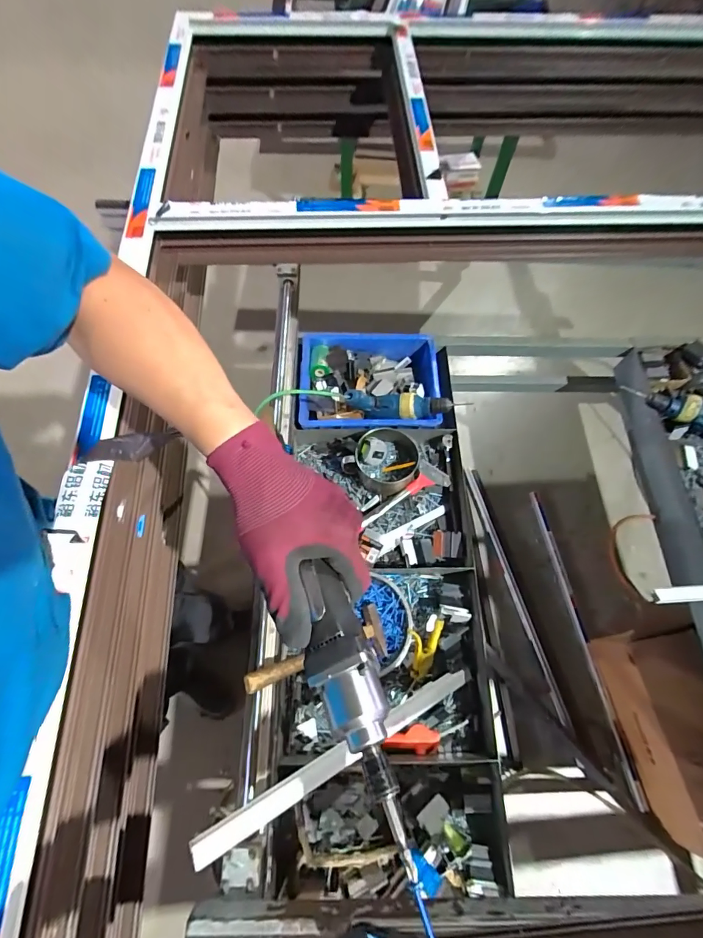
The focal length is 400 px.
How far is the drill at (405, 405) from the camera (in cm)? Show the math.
Endpoints: (342, 401), (456, 404)
Actual span ≈ 25.9 cm
Span in pixels = √((456 - 342)² + (404 - 401)²) = 114 px
Depth = focal length · actual span / span in pixels = 400 · 25.9 / 114 = 90.9 cm
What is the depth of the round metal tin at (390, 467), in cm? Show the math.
Endpoints: (386, 428), (386, 497)
Actual span ≈ 16.5 cm
Span in pixels = 497 - 428 = 69 px
Depth = focal length · actual span / span in pixels = 400 · 16.5 / 69 = 95.7 cm
